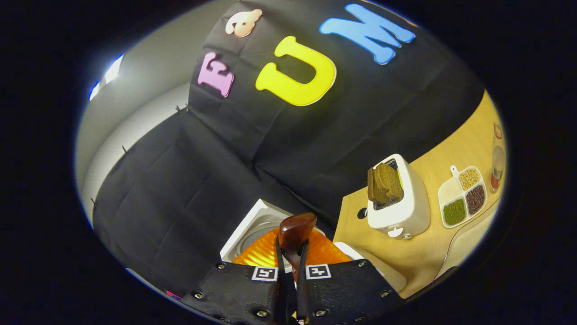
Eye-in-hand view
Q1. Checking: how far is the spot at 364,201 from my camera right now?
A1. 56.7 cm

Q2. How much is the distance from the spot at 273,264 to the spot at 207,98?
A2. 90.7 cm

Q3. What's the camera depth reading for the spot at 388,159?
A3. 35.4 cm

Q4. How far off is the spot at 252,87 from whoever took this picture?
A4. 58.1 cm

Q5. What distance separates the spot at 207,98 from the camera?
A5. 65.7 cm

